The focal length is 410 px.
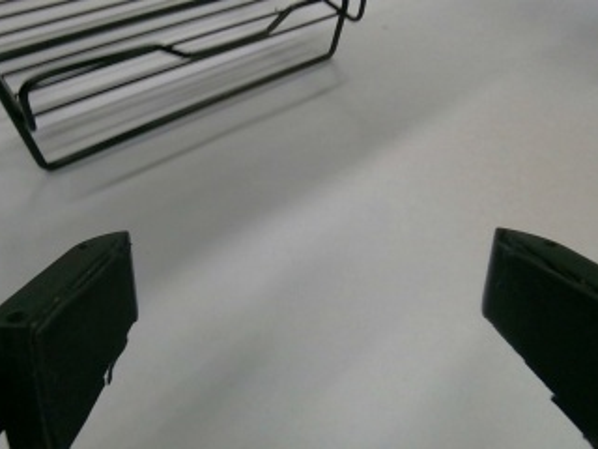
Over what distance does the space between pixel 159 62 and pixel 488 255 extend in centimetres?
22.4

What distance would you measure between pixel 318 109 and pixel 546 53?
0.672 ft

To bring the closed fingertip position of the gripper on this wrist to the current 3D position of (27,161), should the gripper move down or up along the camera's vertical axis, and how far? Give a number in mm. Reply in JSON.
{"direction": "up", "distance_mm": 39}

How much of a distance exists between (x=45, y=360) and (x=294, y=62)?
256 millimetres

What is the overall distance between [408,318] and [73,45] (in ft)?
0.865

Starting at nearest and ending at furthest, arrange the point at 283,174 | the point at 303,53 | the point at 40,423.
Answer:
the point at 40,423 < the point at 283,174 < the point at 303,53

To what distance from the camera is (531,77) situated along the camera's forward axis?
30.3 centimetres

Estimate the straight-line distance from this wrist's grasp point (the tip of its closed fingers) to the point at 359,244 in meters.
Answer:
0.084

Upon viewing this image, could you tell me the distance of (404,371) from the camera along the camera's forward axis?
0.160m

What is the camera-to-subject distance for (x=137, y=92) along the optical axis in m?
0.237

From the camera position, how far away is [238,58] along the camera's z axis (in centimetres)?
27.0

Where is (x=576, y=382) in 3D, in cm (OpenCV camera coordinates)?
(4.8, 2.8, 7.4)

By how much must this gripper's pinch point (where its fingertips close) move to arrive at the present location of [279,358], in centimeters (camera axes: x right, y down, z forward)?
(-0.8, 4.4, 4.2)

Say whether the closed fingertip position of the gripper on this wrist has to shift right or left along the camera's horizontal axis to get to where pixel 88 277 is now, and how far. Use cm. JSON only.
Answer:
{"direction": "left", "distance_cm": 3.9}

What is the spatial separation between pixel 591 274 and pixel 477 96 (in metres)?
0.235

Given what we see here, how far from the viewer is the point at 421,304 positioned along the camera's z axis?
0.587 feet

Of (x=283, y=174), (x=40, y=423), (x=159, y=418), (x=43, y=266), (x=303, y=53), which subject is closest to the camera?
(x=40, y=423)

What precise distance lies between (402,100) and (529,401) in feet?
0.597

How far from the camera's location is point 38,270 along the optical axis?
162 mm

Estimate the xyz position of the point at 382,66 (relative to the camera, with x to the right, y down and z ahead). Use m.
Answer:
(0.057, -0.110, 0.286)

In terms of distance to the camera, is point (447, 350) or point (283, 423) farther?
point (447, 350)

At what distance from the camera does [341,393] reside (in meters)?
0.151

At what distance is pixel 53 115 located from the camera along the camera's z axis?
8.50 inches

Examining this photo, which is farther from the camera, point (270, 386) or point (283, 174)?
point (283, 174)

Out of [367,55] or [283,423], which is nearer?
[283,423]

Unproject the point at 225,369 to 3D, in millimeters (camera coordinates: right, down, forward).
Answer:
(-28, 54, 150)

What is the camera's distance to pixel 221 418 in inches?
5.53
